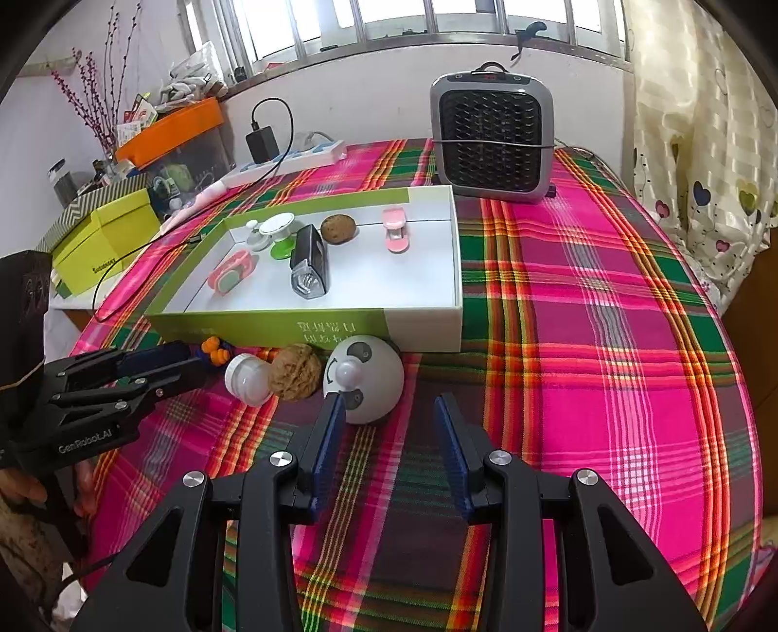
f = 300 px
<question>To get the plaid cloth located at [598, 356] over to the green box located at [406, 297], would it have to go right or left in the image?
A: left B: right</question>
<answer>A</answer>
<question>Is the walnut located at [295, 369] narrow enough to fit between gripper fingers that open to 1 cm?
A: No B: Yes</question>
<answer>A</answer>
<question>which way does the grey heater located at [492, 119] move in the image to get to the green box located at [406, 297], up or down?
A: up B: down</question>
<answer>B</answer>
<question>Seen from the wrist camera, is moving the grey heater located at [492, 119] toward the walnut located at [295, 369] a move to the right or to the left?
A: right B: left</question>
<answer>B</answer>
<question>Relative to the photo, should the grey heater located at [492, 119] be pushed down or up so it arrives at the walnut located at [295, 369]?
A: down B: up</question>
<answer>A</answer>
<question>In the image, should the grey heater located at [492, 119] move up or down to reach the plaid cloth located at [598, 356]?
A: up B: down</question>
<answer>B</answer>
